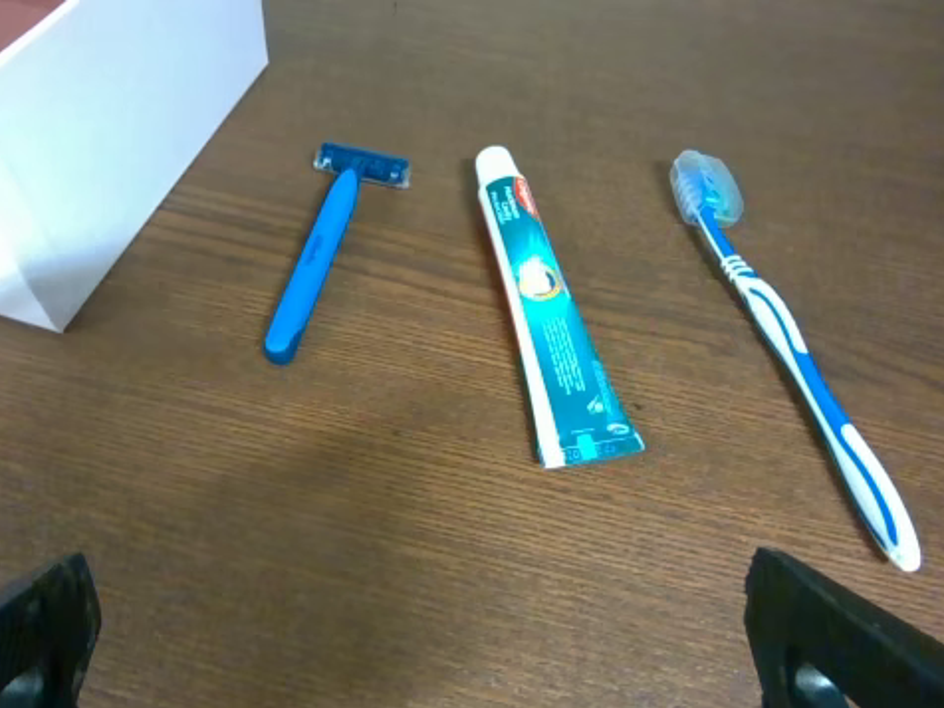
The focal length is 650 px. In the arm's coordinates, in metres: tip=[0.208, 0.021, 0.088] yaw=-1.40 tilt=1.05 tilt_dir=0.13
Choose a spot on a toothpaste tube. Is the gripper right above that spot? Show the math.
Toothpaste tube: pixel (586, 433)
Going straight down, the gripper lands at: (382, 691)
Offset right in the image ≈ 0.066 m
Offset up in the image ≈ 0.077 m
Image right, in the arm's axes = (cos(yaw), sin(yaw)) = (cos(-1.40), sin(-1.40)) = (0.170, -0.985)
Image up, in the arm's axes = (-sin(yaw), cos(yaw)) = (0.985, 0.170)
Move = offset right × image right + offset up × image up = 0.066 × (0.170, -0.985) + 0.077 × (0.985, 0.170) = (0.087, -0.052) m
Target = tip + move = (0.208, 0.021) + (0.087, -0.052) = (0.295, -0.031) m
Length of the move = √(0.087² + (-0.052)²) = 0.101 m
Lined up (within 0.02 m)? 0.101 ≥ 0.02, so no
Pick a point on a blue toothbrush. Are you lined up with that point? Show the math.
Blue toothbrush: pixel (705, 191)
Going straight down, the gripper lands at: (382, 691)
Offset right in the image ≈ 0.137 m
Offset up in the image ≈ 0.199 m
Image right, in the arm's axes = (cos(yaw), sin(yaw)) = (cos(-1.40), sin(-1.40)) = (0.170, -0.985)
Image up, in the arm's axes = (-sin(yaw), cos(yaw)) = (0.985, 0.170)
Move = offset right × image right + offset up × image up = 0.137 × (0.170, -0.985) + 0.199 × (0.985, 0.170) = (0.219, -0.101) m
Target = tip + move = (0.208, 0.021) + (0.219, -0.101) = (0.427, -0.080) m
Length of the move = √(0.219² + (-0.101)²) = 0.241 m
Lined up (within 0.02 m)? 0.241 ≥ 0.02, so no
